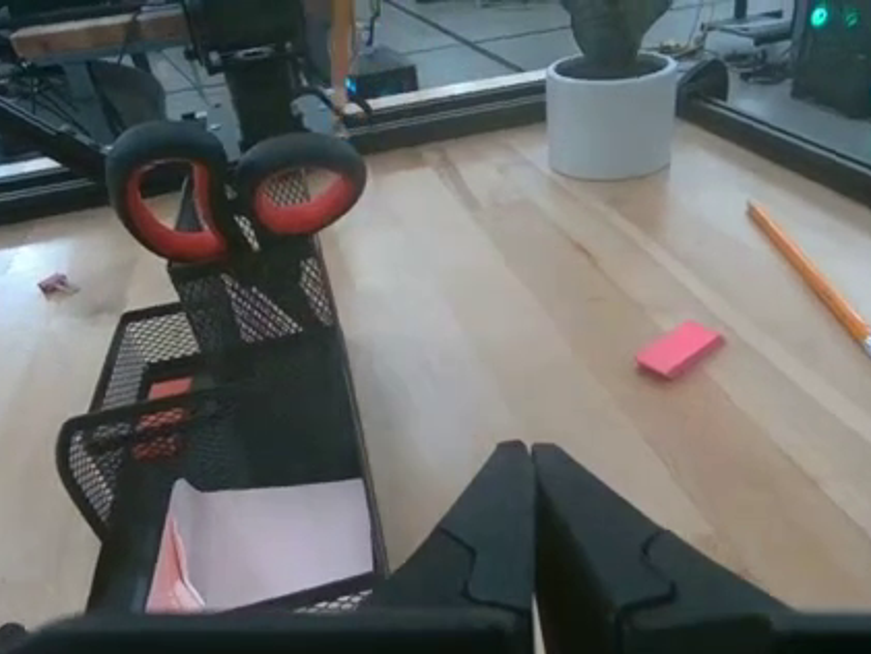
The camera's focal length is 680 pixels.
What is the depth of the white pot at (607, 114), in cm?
50.7
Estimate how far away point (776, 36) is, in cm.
367.3
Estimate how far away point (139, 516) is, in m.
0.262
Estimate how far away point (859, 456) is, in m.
0.265
